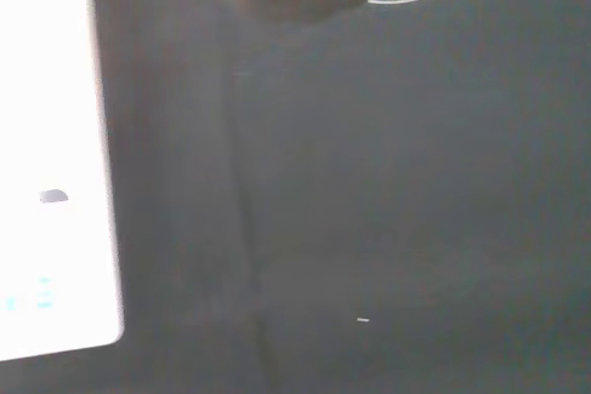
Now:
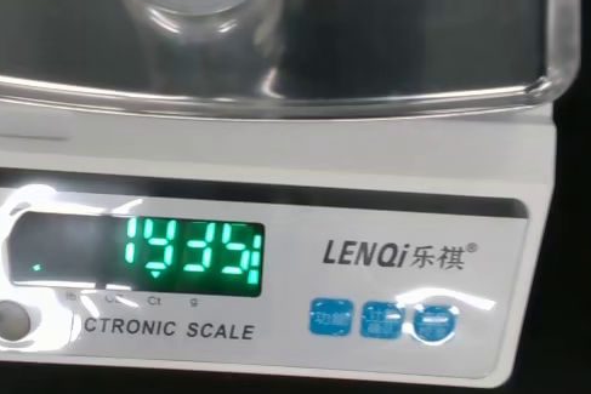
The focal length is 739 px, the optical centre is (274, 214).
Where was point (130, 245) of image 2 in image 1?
out of view
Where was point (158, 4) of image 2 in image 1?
out of view
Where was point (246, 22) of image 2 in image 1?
out of view
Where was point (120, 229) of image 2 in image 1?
out of view
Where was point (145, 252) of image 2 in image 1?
out of view
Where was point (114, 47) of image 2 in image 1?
out of view
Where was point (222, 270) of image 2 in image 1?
out of view
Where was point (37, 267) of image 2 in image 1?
out of view
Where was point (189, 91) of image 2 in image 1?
out of view
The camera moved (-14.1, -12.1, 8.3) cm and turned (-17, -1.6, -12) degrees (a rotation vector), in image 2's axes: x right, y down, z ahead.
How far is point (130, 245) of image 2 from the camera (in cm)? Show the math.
In image 1: out of view, so can't triangulate
Depth by eye ~ 22.6 cm
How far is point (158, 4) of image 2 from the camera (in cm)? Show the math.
In image 1: out of view, so can't triangulate
Depth by eye ~ 20.3 cm
